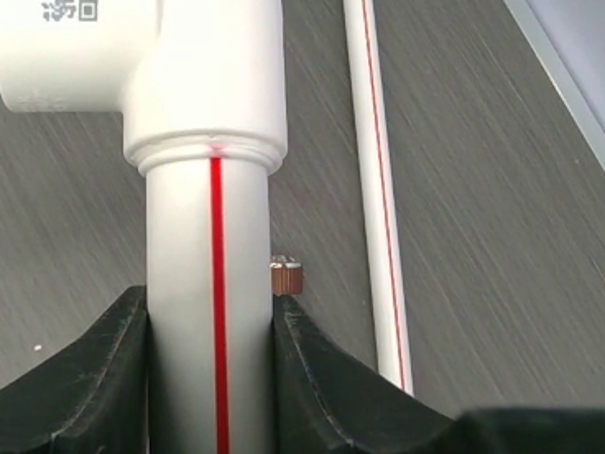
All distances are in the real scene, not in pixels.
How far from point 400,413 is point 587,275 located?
0.573 meters

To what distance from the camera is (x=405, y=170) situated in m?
0.571

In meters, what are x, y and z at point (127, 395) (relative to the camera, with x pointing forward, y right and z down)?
(0.093, -0.026, 0.025)

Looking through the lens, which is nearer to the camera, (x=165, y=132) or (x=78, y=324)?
(x=165, y=132)

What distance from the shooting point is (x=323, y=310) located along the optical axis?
53.1 cm

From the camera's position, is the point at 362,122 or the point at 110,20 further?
the point at 362,122

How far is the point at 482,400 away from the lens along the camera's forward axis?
55.4cm

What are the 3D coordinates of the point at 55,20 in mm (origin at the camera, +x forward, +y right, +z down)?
(115, -46, -38)

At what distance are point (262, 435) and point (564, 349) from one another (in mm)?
523

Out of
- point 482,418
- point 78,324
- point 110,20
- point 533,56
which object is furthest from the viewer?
point 533,56

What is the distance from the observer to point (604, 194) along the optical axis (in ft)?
2.037

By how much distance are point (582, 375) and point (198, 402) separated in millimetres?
543

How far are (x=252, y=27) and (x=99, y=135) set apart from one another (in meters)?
0.409

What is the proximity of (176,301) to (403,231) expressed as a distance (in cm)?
45.4

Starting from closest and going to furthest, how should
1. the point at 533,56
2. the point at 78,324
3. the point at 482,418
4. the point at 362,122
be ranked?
the point at 482,418 → the point at 78,324 → the point at 362,122 → the point at 533,56

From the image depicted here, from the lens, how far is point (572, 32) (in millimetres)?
630

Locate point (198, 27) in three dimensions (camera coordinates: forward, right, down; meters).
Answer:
(0.122, -0.020, -0.038)

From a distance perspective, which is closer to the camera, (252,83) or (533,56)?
(252,83)

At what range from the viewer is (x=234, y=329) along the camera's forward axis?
11.9 cm

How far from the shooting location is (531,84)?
0.621 metres

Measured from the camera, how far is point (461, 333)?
0.559 metres

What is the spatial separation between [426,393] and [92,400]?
49.2cm

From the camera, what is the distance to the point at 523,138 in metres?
0.609
